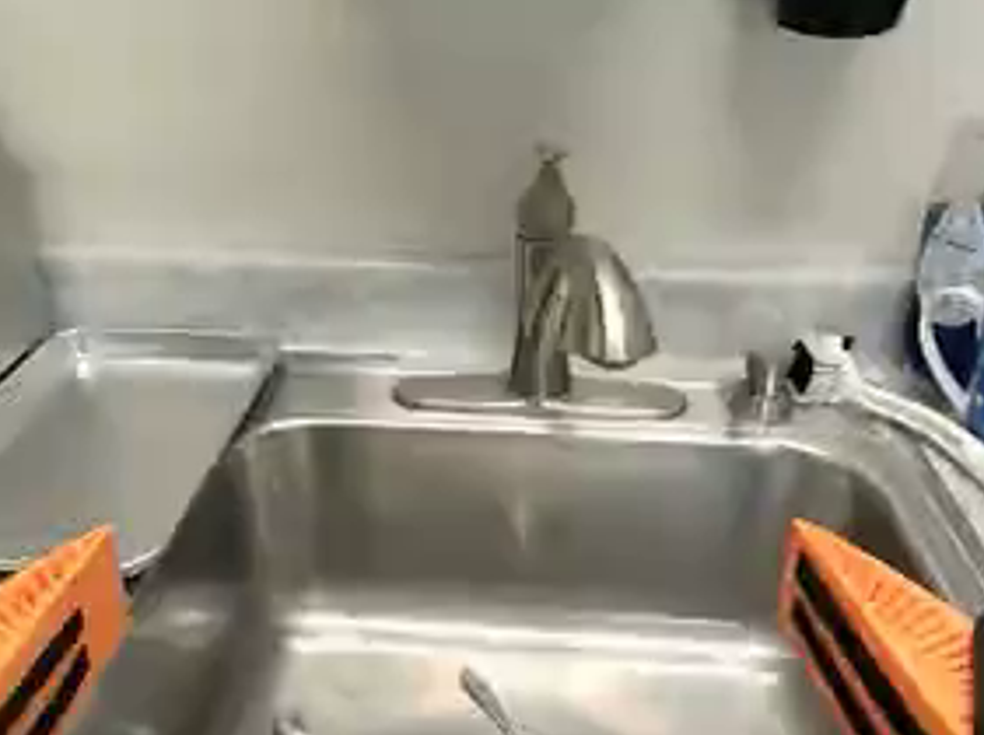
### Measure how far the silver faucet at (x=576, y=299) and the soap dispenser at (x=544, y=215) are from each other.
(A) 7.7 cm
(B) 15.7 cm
B

